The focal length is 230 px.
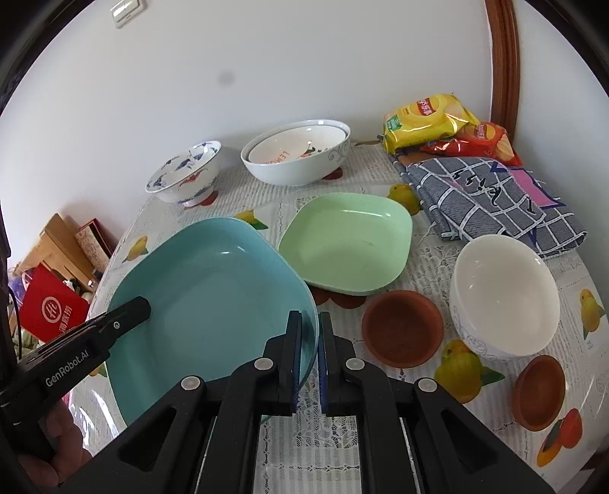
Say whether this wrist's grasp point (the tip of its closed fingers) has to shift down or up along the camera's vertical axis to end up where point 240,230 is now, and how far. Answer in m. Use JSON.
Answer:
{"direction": "up", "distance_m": 0.056}

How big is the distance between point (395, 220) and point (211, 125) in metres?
0.448

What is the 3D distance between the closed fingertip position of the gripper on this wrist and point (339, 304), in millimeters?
113

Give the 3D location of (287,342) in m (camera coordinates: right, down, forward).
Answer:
(-0.009, 0.033, 0.089)

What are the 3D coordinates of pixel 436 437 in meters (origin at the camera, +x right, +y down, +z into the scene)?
(0.033, 0.046, 0.041)

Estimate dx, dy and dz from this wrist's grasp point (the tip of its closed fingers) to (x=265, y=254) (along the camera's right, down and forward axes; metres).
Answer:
(-0.028, -0.040, 0.014)

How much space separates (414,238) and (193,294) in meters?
0.248

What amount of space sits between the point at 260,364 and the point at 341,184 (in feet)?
1.101

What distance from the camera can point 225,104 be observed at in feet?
1.328

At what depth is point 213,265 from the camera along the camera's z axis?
16.2 cm

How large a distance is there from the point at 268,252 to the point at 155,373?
12.1 cm

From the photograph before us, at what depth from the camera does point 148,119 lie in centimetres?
39.3

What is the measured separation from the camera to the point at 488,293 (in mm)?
191

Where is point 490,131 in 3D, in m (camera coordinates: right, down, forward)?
(0.341, -0.241, 0.292)

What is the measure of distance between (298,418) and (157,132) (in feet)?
2.074

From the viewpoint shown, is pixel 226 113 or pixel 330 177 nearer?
pixel 330 177

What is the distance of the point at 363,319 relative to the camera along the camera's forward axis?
0.627ft

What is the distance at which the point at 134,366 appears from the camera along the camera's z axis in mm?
120

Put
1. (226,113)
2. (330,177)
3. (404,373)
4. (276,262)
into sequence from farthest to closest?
(226,113) → (330,177) → (404,373) → (276,262)

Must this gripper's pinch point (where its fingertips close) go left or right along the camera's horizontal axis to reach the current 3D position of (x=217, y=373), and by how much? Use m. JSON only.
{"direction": "left", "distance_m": 0.059}

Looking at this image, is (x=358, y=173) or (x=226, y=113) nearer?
(x=358, y=173)

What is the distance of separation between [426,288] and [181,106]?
1.918 ft

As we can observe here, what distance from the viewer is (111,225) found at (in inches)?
23.92

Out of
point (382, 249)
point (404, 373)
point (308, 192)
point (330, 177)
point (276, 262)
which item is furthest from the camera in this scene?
point (330, 177)

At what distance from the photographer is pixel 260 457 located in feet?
0.492

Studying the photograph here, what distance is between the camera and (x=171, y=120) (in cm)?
41.0

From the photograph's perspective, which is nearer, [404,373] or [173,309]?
[173,309]
